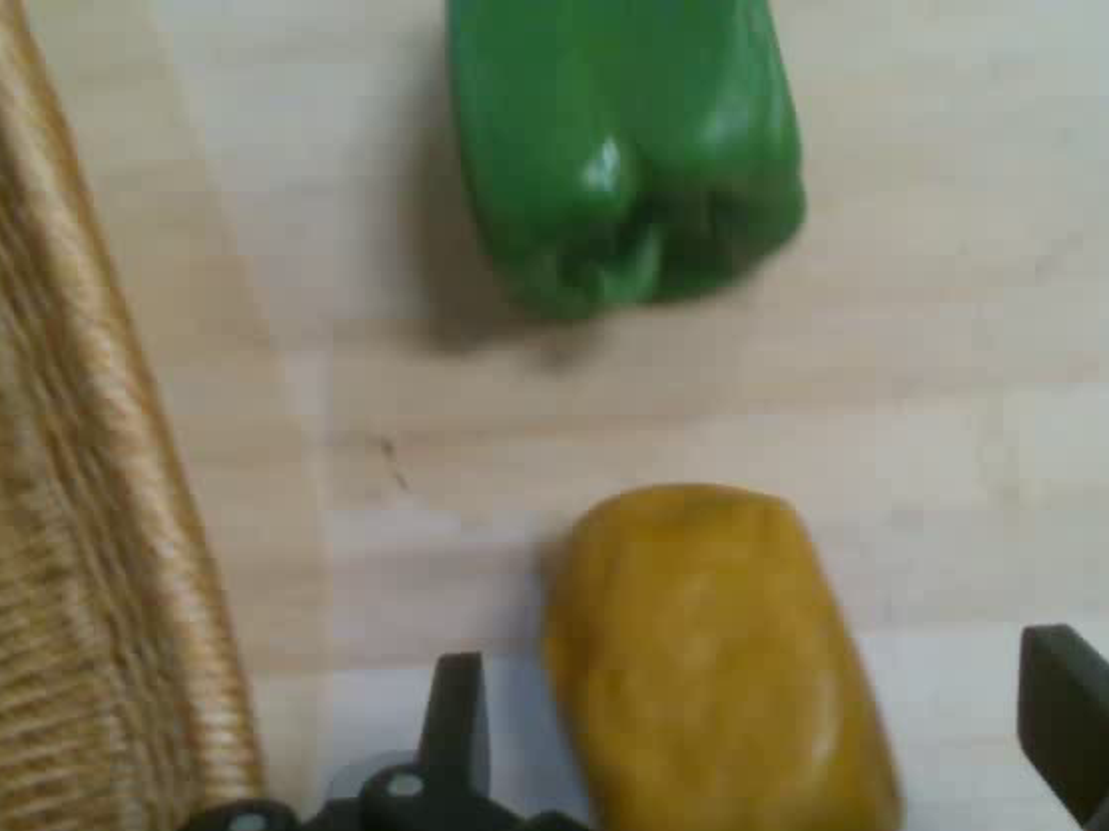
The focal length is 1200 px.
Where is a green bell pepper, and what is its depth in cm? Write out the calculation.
Pixel: (625, 148)
Edges: (459, 166), (798, 129)
Apparent span = sqrt((798 - 459)^2 + (166 - 129)^2) = 341 px
Physical span ≈ 6.1 cm
Distance = focal length * physical span / apparent span = 1200 * 6.1 / 341 = 21.5 cm
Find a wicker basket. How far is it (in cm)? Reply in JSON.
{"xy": [28, 596], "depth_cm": 26.5}
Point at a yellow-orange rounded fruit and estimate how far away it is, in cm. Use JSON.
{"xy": [717, 670], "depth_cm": 21.3}
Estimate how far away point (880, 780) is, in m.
0.21
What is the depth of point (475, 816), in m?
0.12
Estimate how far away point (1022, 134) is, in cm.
27.0
